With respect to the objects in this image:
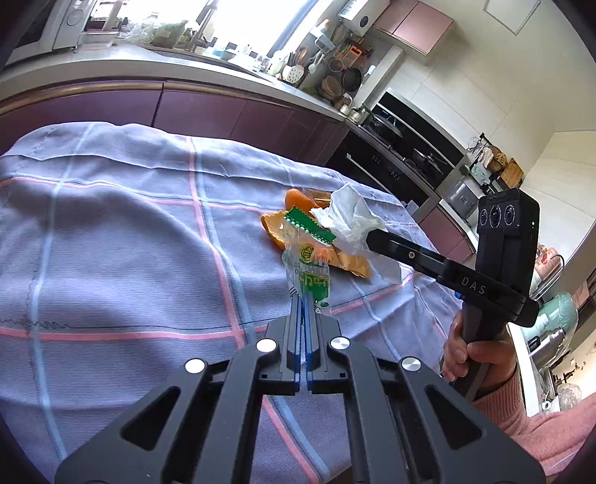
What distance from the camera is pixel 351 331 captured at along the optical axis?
8.65 inches

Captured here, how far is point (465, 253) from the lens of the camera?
1.25m

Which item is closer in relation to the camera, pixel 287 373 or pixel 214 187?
pixel 287 373

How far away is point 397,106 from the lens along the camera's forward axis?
1585 mm

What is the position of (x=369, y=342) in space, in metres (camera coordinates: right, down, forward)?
(0.073, 0.110, 0.221)

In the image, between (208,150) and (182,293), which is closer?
(182,293)

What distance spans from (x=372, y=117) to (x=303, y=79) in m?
0.61

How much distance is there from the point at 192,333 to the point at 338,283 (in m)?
0.18

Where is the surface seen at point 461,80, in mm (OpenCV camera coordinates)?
(1422, -1415, 1266)

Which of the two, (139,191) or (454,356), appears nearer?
(454,356)

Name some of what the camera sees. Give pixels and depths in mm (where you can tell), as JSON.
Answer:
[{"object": "lilac checked cloth", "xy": [130, 231], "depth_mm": 155}, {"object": "stove", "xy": [402, 149], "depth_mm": 1521}, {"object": "peel", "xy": [298, 199], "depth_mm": 295}, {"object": "clear green-and-white snack wrapper", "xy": [307, 261]}]

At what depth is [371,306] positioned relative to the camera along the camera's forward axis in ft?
0.87

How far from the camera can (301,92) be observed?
1.45 m

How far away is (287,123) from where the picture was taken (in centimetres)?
98.3

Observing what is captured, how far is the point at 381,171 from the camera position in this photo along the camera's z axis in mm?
1484

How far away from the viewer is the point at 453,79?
1.30 metres

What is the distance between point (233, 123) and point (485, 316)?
83.1cm

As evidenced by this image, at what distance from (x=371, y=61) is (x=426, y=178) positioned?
1228 millimetres
